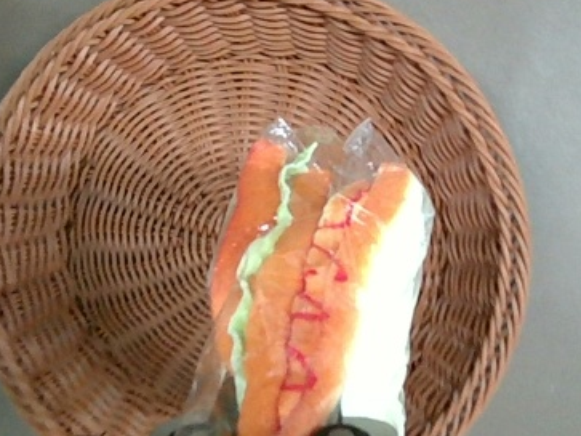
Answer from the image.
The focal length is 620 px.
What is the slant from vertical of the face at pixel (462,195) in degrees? 26 deg
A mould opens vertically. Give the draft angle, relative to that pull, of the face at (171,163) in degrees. 87 deg
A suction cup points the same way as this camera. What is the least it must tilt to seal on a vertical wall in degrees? 81 deg
